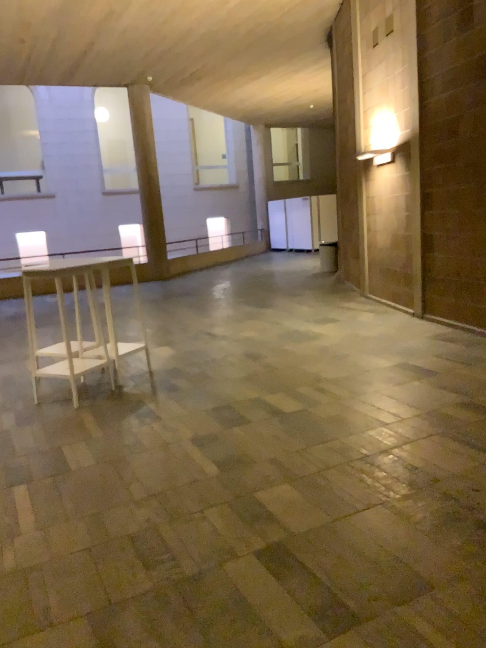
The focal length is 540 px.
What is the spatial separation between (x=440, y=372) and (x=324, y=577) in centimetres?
287

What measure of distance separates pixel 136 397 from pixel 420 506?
2.65m

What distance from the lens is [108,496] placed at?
9.80 ft

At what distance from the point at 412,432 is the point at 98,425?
7.36 ft

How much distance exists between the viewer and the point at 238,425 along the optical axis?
152 inches

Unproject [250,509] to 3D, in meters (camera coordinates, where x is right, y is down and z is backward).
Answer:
(0.04, 0.97, -2.75)

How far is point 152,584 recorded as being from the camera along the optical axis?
88.2 inches

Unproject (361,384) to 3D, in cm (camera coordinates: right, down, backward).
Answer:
(100, 56, -450)

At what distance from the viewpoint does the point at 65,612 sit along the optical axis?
2125 millimetres

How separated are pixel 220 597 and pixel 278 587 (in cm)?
23

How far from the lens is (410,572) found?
219cm

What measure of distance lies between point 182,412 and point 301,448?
1145mm

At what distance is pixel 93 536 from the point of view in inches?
103

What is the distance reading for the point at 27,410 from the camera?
449cm

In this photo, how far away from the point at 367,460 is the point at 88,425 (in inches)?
81.9

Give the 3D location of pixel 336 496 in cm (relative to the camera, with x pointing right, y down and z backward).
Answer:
(49, 93, -282)

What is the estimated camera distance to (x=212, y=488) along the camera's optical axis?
2.99 m

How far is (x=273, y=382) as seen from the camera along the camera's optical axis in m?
4.75
